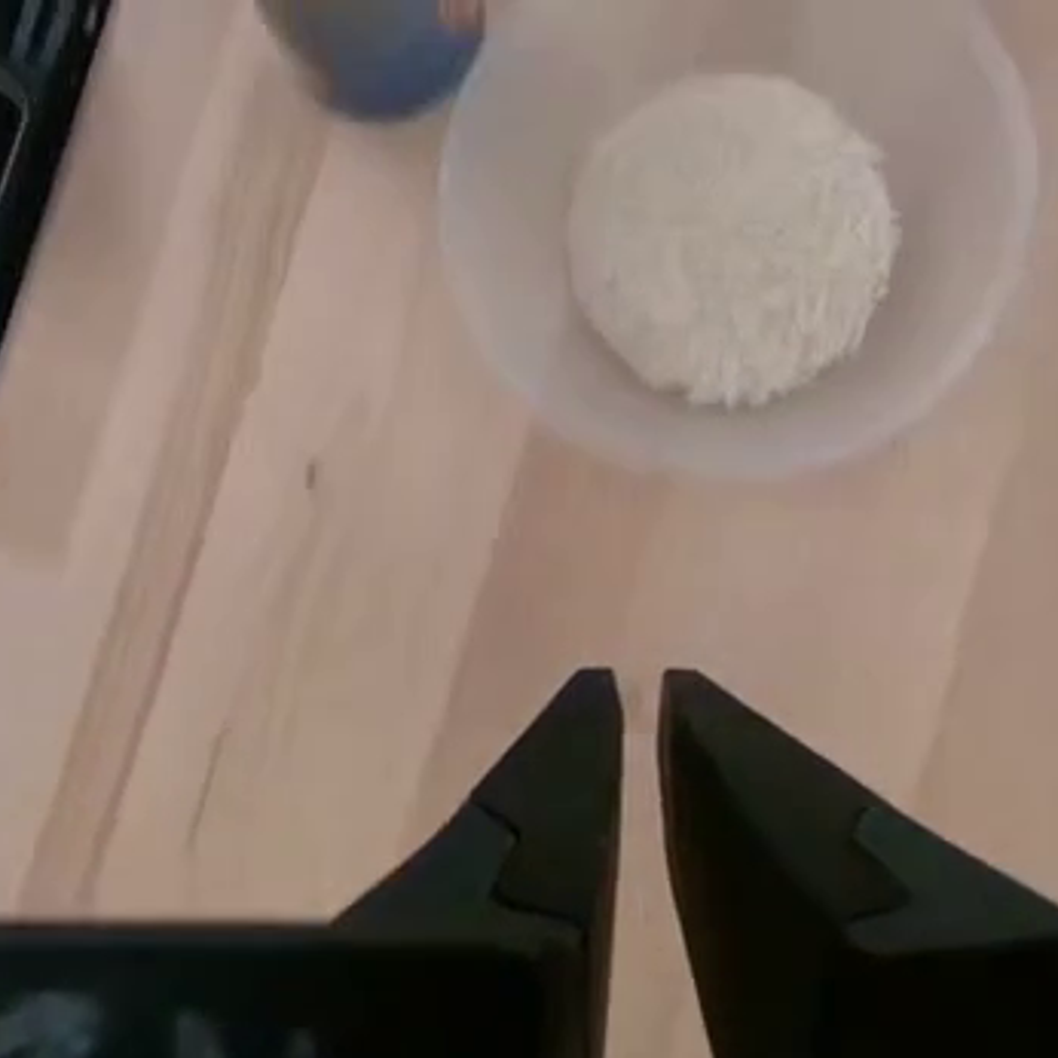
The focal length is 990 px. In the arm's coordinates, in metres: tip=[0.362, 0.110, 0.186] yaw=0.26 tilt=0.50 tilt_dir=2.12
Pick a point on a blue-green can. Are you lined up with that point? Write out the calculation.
Blue-green can: pixel (386, 50)
Where the gripper would land: (675, 685)
Error right in the picture ≈ -0.082 m
Error up in the picture ≈ 0.185 m
Picture right, in the arm's axes = (cos(yaw), sin(yaw)) = (cos(0.26), sin(0.26)) = (0.966, 0.257)
Picture up, in the arm's axes = (-sin(yaw), cos(yaw)) = (-0.257, 0.966)
Move = error right · picture right + error up · picture up = -0.082 · (0.966, 0.257) + 0.185 · (-0.257, 0.966) = (-0.127, 0.158) m
New position = tip + move = (0.362, 0.110) + (-0.127, 0.158) = (0.235, 0.268) m
Length of the move = √((-0.127)² + 0.158²) = 0.203 m
Lined up (within 0.02 m)? 0.203 ≥ 0.02, so no
